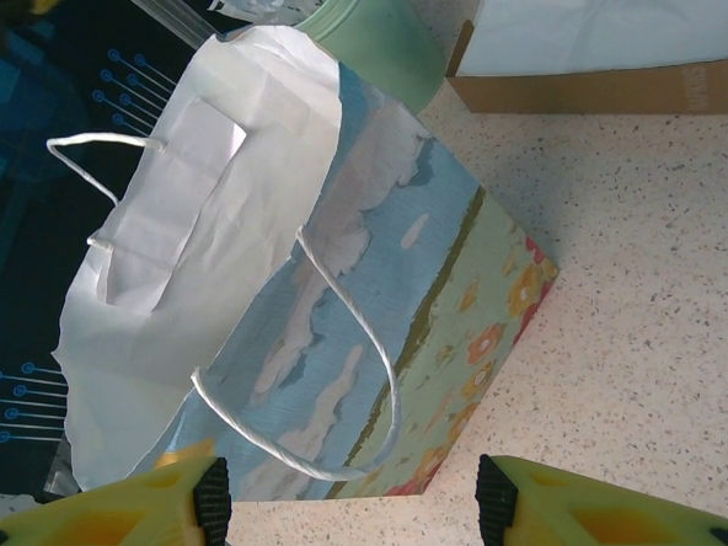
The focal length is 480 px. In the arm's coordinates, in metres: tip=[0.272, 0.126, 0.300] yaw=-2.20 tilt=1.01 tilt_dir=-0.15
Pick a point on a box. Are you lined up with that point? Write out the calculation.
Box: pixel (691, 89)
Spot straight below the gripper: (620, 486)
Error right in the image ≈ 0.098 m
Error up in the image ≈ 0.246 m
Image right, in the arm's axes = (cos(yaw), sin(yaw)) = (cos(-2.20), sin(-2.20)) = (-0.589, -0.808)
Image up, in the arm's axes = (-sin(yaw), cos(yaw)) = (0.808, -0.589)
Move = error right · image right + error up · image up = 0.098 · (-0.589, -0.808) + 0.246 · (0.808, -0.589) = (0.141, -0.224) m
Target = tip + move = (0.272, 0.126) + (0.141, -0.224) = (0.413, -0.098) m
Length of the move = √(0.141² + (-0.224)²) = 0.265 m
Lined up (within 0.02 m)? 0.265 ≥ 0.02, so no
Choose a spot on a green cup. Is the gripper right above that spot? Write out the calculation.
Green cup: pixel (376, 37)
Spot straight below the gripper: (620, 486)
Error right in the image ≈ -0.103 m
Error up in the image ≈ 0.376 m
Image right, in the arm's axes = (cos(yaw), sin(yaw)) = (cos(-2.20), sin(-2.20)) = (-0.589, -0.808)
Image up, in the arm's axes = (-sin(yaw), cos(yaw)) = (0.808, -0.589)
Move = error right · image right + error up · image up = -0.103 · (-0.589, -0.808) + 0.376 · (0.808, -0.589) = (0.364, -0.138) m
Target = tip + move = (0.272, 0.126) + (0.364, -0.138) = (0.636, -0.012) m
Length of the move = √(0.364² + (-0.138)²) = 0.389 m
Lined up (within 0.02 m)? 0.389 ≥ 0.02, so no
